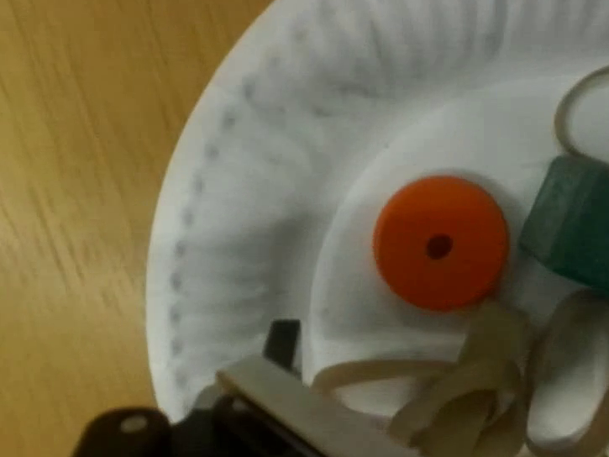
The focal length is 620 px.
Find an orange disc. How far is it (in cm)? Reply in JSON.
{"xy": [440, 241], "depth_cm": 17.9}
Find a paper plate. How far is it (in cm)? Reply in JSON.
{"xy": [392, 81], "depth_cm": 17.3}
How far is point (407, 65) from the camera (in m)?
0.171
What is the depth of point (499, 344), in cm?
17.6
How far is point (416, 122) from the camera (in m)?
0.177
